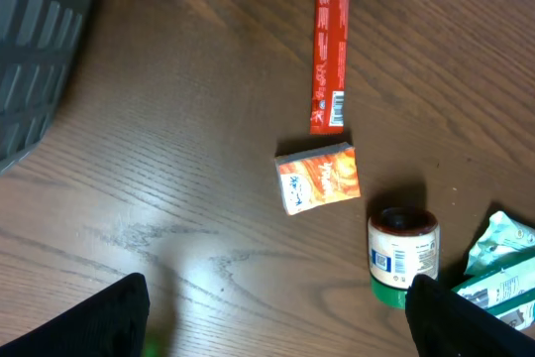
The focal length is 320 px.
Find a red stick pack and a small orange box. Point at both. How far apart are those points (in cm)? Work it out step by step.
Red stick pack: at (330, 24), depth ≈ 28.1 cm
Small orange box: at (317, 172), depth ≈ 29.3 cm
Offset in the image plane ≈ 13.0 cm
Depth offset = 29.3 − 28.1 = 1.2 cm
Straight-line distance = √(offset in the image plane² + depth offset²) = √(13.0² + 1.2²) = 13.1 cm
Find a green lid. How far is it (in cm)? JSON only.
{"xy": [389, 296], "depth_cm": 32.1}
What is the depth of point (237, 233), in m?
0.331
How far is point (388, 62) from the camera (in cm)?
30.8
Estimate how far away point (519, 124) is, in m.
0.351
